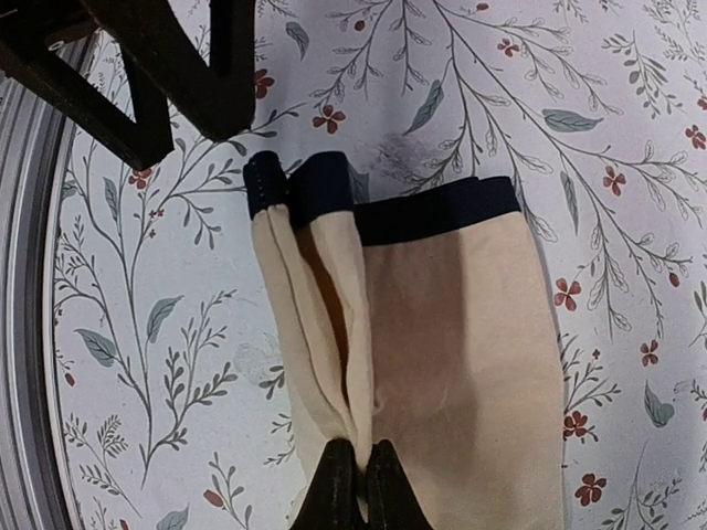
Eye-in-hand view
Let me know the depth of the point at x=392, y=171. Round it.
Roughly 16 cm.

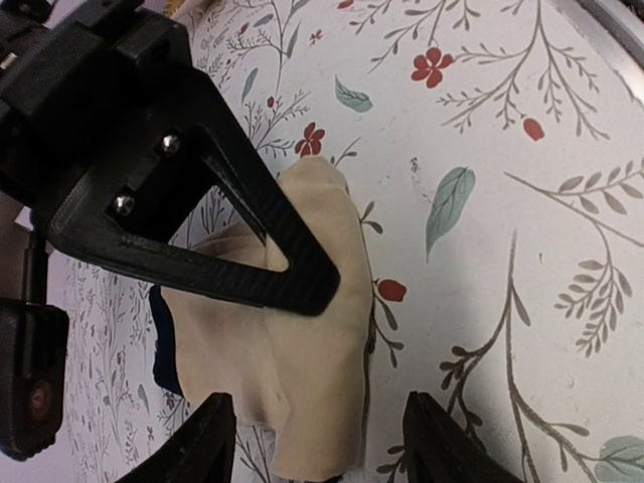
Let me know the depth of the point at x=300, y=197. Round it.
Roughly 11 cm.

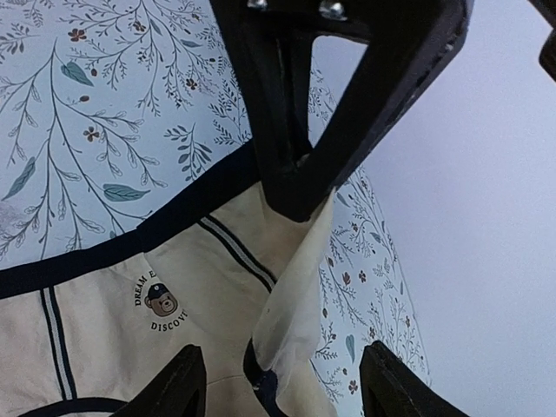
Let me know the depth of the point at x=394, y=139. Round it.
Roughly 47 cm.

